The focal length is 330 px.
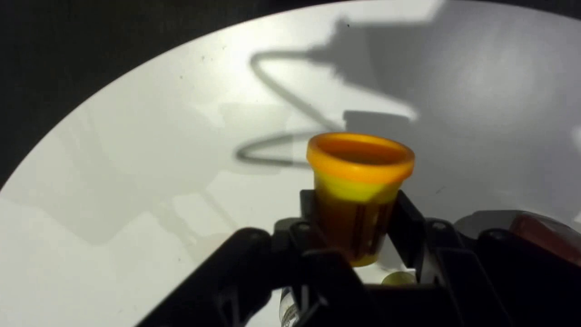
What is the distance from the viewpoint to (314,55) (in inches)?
10.52

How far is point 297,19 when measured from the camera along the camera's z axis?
26.1 centimetres

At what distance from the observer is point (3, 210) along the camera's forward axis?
329mm

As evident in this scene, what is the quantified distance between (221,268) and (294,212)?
0.688ft

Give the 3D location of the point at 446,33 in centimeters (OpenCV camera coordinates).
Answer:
(11.9, -10.2, 25.6)

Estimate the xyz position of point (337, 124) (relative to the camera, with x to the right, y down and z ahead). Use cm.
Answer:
(3.9, -3.5, 28.2)

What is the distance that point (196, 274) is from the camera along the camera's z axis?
0.098 meters

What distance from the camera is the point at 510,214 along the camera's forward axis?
11.56 inches

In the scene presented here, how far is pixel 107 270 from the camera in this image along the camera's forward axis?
34.2cm

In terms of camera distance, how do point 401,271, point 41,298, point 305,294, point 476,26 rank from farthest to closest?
point 41,298 → point 401,271 → point 476,26 → point 305,294

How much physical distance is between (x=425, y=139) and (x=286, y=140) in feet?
0.386

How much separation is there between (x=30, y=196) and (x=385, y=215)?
1.121ft

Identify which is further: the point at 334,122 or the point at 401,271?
the point at 401,271

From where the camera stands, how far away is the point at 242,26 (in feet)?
0.872

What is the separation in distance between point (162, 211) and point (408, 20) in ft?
0.886

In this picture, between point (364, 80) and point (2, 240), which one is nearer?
point (364, 80)

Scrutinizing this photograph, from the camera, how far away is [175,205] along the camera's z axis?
315 millimetres

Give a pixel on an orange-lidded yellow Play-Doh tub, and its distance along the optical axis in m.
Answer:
(359,200), 0.145 m
